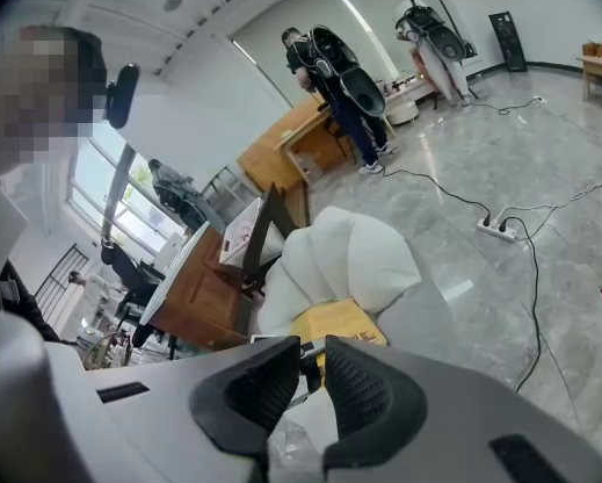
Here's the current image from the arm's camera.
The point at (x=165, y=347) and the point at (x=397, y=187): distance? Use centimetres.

302.9 centimetres.

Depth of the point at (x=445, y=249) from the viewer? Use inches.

30.3 inches.

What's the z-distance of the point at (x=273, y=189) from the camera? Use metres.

0.898 metres.

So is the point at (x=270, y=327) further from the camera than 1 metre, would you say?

No.

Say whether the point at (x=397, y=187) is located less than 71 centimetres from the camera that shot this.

No.

